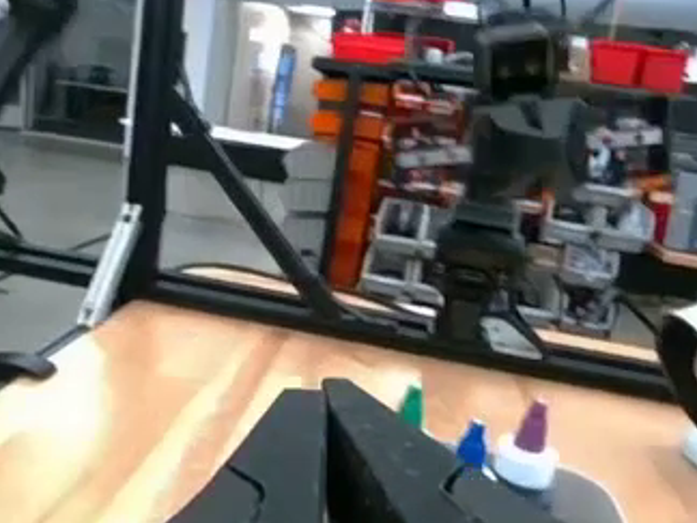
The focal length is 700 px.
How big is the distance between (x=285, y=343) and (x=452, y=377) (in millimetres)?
169

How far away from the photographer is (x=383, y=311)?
81.0cm

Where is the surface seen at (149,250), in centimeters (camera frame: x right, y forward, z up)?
(-22.3, 75.9, 1.2)

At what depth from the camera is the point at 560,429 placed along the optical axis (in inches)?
24.63

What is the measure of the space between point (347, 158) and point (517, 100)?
6.996 feet

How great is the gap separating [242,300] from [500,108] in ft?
1.25

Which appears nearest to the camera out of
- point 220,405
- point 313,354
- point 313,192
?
point 220,405

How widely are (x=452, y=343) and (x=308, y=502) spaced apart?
2.280 ft

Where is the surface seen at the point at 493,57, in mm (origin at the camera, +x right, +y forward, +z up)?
(97, 501, 140)

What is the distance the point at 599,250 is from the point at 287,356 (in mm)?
1778

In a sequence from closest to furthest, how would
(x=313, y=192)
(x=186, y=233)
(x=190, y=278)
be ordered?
(x=190, y=278) → (x=313, y=192) → (x=186, y=233)

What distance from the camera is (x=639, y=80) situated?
7.348 feet

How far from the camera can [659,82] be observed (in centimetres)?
223.3

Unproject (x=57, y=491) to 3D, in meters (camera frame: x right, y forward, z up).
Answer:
(-0.176, 0.397, -0.139)

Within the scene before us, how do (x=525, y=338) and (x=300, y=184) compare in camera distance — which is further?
(x=300, y=184)

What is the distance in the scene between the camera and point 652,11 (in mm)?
4462

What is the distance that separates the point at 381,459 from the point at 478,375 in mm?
658

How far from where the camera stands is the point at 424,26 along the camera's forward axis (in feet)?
11.44

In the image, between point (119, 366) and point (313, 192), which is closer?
point (119, 366)

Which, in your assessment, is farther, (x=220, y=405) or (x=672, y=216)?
(x=672, y=216)

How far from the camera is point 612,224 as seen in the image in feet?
7.41

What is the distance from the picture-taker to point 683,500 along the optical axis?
541 millimetres

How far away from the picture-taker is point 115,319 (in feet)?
2.27
